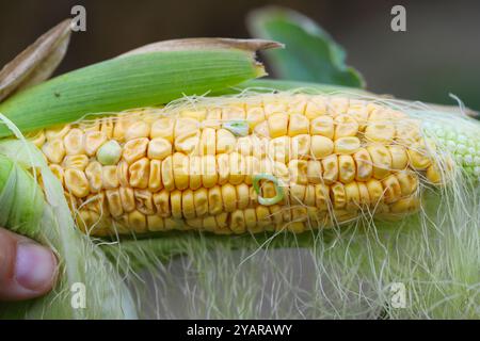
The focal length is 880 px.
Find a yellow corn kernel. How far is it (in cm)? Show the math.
Pixel: (180, 171)
Endpoints: (179, 152), (181, 190)
Size in pixels = √((181 - 179)² + (190 - 152)²) = 38 px
True size ≈ 1.2 cm
Depth = focal length · true size / size in pixels = 880 · 1.2 / 38 = 27.8 cm
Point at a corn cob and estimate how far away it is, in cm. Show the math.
Pixel: (240, 165)
Endpoints: (54, 172), (477, 156)
Size in pixels = √((477 - 54)² + (172 - 156)²) = 423 px
True size ≈ 14.1 cm
Depth = focal length · true size / size in pixels = 880 · 14.1 / 423 = 29.3 cm
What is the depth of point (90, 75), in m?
0.304
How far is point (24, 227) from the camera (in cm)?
29.7
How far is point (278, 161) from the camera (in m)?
0.289
